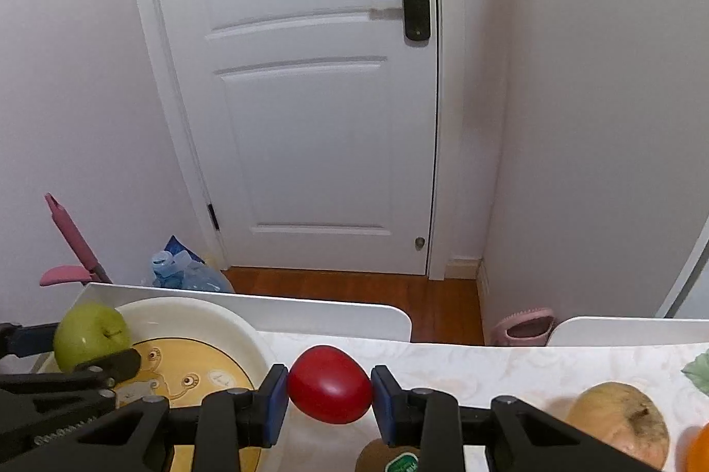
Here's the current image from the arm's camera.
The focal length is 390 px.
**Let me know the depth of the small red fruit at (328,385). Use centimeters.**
12.7cm

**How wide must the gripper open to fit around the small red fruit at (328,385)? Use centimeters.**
3.1cm

